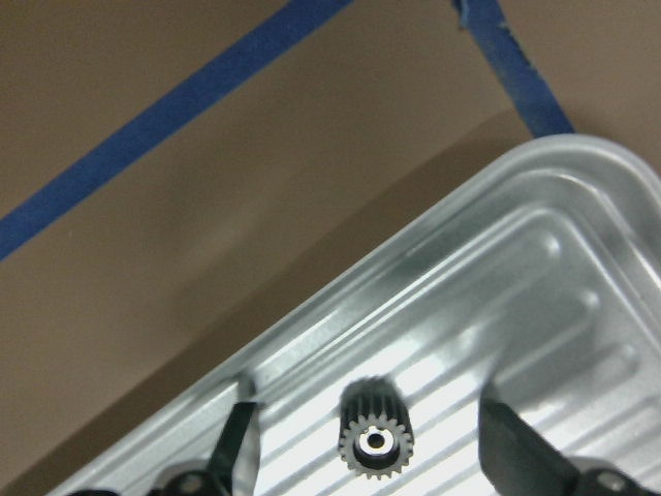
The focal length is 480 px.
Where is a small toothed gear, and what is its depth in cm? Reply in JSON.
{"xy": [375, 444], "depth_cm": 13.9}
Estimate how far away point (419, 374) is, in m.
0.141
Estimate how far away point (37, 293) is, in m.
0.146
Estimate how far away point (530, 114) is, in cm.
13.0
